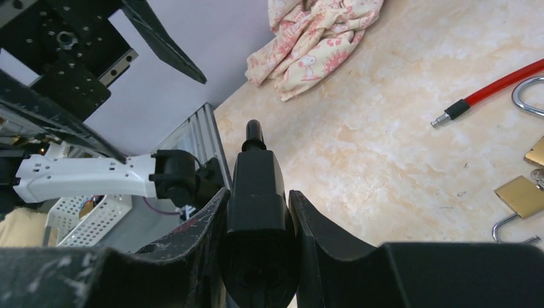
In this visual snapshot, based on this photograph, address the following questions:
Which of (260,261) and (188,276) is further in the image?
(260,261)

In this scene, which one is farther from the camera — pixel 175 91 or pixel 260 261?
pixel 175 91

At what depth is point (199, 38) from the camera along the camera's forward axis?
654mm

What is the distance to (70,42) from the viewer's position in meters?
0.225

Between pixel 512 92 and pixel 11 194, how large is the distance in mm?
714

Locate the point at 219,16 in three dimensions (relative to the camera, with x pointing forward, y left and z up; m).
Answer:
(0.635, 0.121, 0.321)

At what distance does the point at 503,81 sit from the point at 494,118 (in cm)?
4.9

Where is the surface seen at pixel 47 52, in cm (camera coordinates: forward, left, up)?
(21.8, 17.9, 8.2)

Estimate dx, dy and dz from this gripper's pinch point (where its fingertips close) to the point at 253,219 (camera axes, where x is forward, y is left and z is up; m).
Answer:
(-0.054, 0.002, -0.001)

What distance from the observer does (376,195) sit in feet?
1.291

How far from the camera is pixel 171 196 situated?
475mm

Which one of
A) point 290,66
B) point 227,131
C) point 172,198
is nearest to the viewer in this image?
point 172,198

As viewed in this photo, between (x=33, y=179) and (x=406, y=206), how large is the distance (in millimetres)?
537

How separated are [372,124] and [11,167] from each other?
55.4 cm

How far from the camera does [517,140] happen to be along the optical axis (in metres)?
0.325

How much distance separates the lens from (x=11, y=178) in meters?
0.401

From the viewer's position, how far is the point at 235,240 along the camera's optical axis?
9.3cm

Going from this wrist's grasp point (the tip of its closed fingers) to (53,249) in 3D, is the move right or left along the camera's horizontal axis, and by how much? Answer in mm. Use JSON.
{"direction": "left", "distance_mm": 23}

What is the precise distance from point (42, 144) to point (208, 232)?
0.504 metres

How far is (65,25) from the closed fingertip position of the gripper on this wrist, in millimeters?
213

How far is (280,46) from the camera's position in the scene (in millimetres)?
597

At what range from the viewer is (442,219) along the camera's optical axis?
33.5cm

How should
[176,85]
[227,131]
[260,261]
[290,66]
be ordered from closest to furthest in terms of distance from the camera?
[260,261], [290,66], [227,131], [176,85]

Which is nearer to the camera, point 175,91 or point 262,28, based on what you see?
point 262,28

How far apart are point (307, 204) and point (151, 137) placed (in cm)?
78.7

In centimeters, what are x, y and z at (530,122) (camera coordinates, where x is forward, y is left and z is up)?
(32.5, -30.6, 3.9)

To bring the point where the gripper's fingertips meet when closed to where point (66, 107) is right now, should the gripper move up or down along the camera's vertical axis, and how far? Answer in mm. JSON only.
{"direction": "up", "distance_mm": 62}
